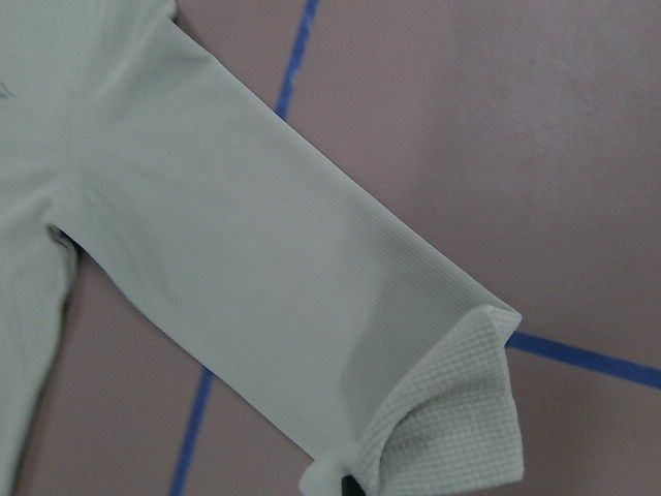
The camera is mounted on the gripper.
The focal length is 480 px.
Input: The point at [593, 134] or the point at [340, 113], farther from camera?
Output: point at [340, 113]
Input: Distance of the point at [593, 134] relative to the point at [310, 224] (inches)? A rough figure will do. Just the number.
Output: 7
Input: I'm checking: the point at [129, 310] further than 6 in from the camera? Yes or no?
Output: yes
Input: Not the pixel distance, the real one: how far is the point at [89, 55] from the point at [129, 310] (inches)? A rough figure will do. Just the number.
Output: 9
